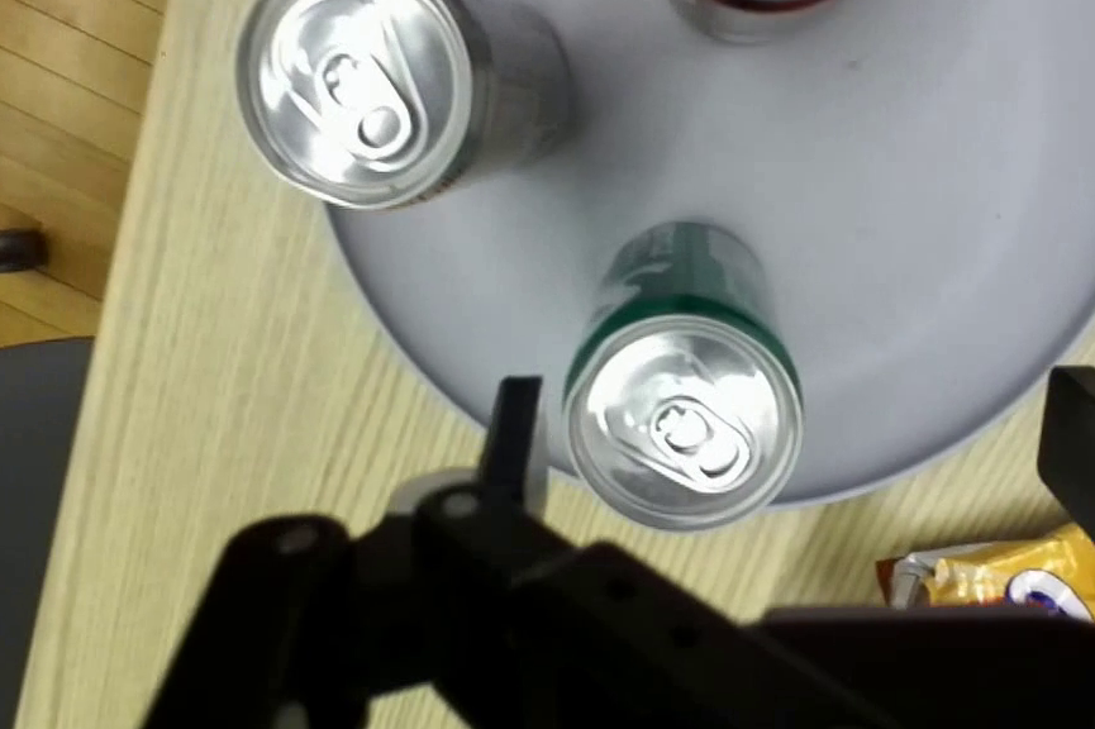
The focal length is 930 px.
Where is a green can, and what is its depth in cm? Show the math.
Pixel: (682, 404)
Edges: (566, 415), (783, 345)
Apparent size = sqrt((783 - 566)^2 + (415 - 345)^2) = 228 px
Physical size ≈ 5.2 cm
Distance from the camera = focal length * physical size / apparent size = 930 * 5.2 / 228 = 21.2 cm
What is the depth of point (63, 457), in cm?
64.2
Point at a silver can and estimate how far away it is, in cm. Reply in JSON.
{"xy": [401, 68], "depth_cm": 19.8}
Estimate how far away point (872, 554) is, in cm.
33.1
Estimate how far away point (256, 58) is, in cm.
19.9
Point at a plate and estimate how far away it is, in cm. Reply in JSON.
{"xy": [919, 147], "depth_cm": 29.5}
